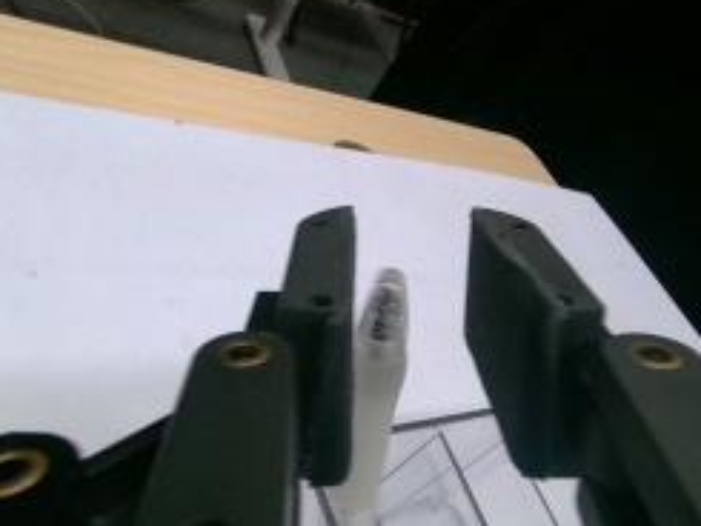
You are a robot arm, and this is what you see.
Operator: Which object lies further away from the lens, the organiser located at [450, 484] or pixel [567, 167]?
Robot: pixel [567, 167]
Operator: what depth is pixel [90, 224] at
Answer in cm.
Robot: 27.1 centimeters
Operator: Is pixel [92, 327] nearer to the camera than pixel [668, 415], or the other way round?
Robot: pixel [668, 415]
